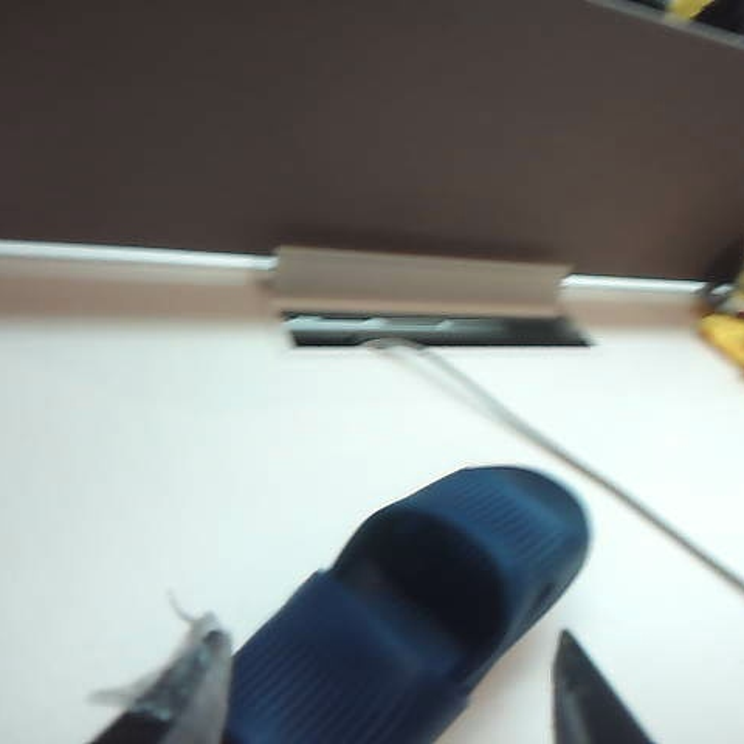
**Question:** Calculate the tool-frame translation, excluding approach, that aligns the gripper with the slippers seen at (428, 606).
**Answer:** Left: 0.7cm, then down: 22.0cm

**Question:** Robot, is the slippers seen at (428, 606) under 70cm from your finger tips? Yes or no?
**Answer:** Yes

